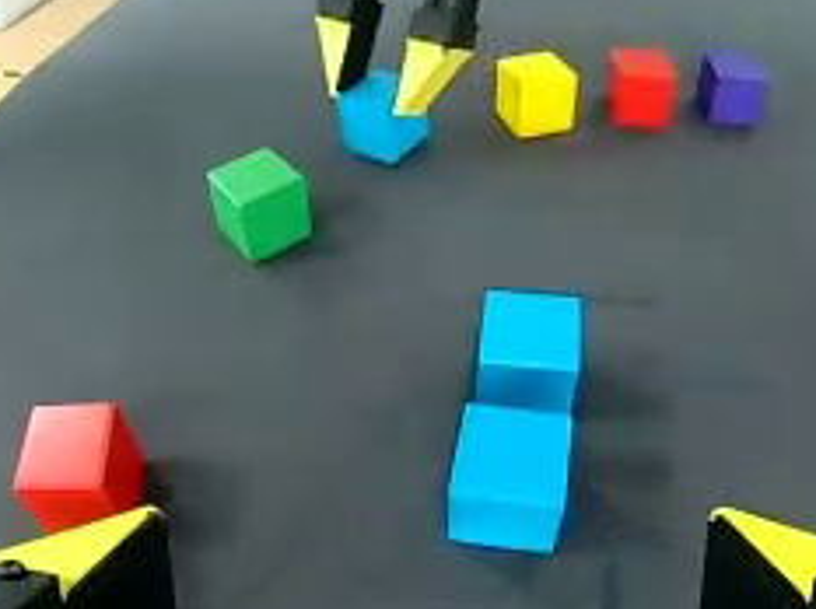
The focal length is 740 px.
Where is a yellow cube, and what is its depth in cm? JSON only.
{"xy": [537, 92], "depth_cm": 35.0}
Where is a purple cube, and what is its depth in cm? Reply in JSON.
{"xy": [730, 85], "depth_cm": 35.9}
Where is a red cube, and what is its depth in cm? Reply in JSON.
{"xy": [642, 85], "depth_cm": 35.6}
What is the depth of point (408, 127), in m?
0.334
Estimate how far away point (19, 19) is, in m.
2.564
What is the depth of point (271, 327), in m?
0.264
